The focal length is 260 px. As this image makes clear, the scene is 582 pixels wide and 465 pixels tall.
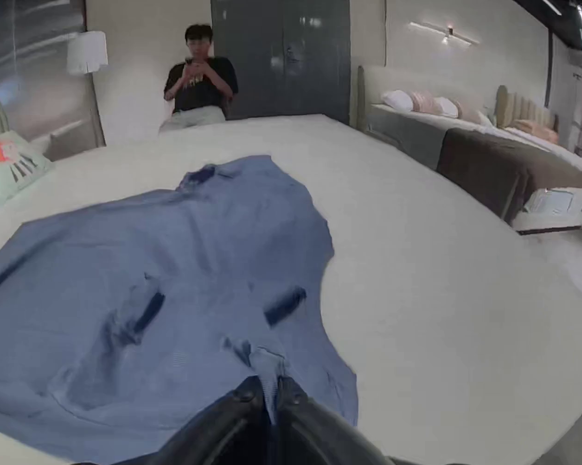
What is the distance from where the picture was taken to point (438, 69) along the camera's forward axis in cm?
263.4

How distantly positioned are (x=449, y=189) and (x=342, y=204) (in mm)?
262

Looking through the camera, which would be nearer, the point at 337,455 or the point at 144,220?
the point at 337,455

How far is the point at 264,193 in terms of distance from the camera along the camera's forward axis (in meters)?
0.398

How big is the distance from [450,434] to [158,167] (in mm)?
756

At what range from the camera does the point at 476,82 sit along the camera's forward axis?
8.938ft

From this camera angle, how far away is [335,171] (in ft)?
1.742

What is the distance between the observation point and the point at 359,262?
0.922ft

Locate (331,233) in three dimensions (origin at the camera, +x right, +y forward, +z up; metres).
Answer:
(0.052, 0.331, 0.000)

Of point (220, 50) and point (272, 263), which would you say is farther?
point (220, 50)

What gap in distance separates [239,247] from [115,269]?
0.146m

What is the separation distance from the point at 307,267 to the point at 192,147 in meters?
0.699

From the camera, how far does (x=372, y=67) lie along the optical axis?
2.500 m

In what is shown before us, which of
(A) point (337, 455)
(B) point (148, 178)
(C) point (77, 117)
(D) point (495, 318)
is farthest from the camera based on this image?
(C) point (77, 117)

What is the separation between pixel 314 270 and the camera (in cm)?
26.8

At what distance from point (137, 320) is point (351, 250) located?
23.6cm

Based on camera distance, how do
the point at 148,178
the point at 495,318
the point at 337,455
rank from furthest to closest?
the point at 148,178, the point at 495,318, the point at 337,455

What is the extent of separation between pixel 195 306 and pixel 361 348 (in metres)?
0.145

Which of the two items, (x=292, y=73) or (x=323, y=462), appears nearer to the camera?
(x=323, y=462)

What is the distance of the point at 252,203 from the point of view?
0.372 m

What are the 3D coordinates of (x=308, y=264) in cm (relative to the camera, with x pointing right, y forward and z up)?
(1.9, 27.4, -3.4)

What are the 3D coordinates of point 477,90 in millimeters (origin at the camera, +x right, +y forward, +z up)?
(2603, 2780, 2065)

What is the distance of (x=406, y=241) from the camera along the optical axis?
31.8cm
